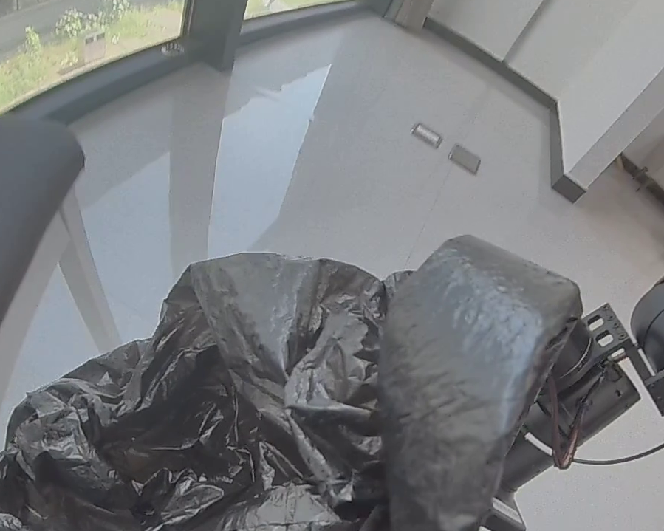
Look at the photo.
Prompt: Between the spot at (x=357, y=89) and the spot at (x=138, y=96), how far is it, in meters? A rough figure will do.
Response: Somewhere around 0.78 meters.

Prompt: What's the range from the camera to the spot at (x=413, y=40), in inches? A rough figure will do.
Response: Looks like 82 inches.

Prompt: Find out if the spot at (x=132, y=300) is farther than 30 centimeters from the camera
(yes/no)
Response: Yes.

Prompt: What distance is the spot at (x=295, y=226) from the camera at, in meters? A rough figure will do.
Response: 0.88 meters from the camera.

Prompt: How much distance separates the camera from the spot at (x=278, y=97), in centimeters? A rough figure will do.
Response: 119 centimeters or so.

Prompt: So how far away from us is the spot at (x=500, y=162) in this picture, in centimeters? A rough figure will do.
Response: The camera is 145 centimeters from the spot at (x=500, y=162).

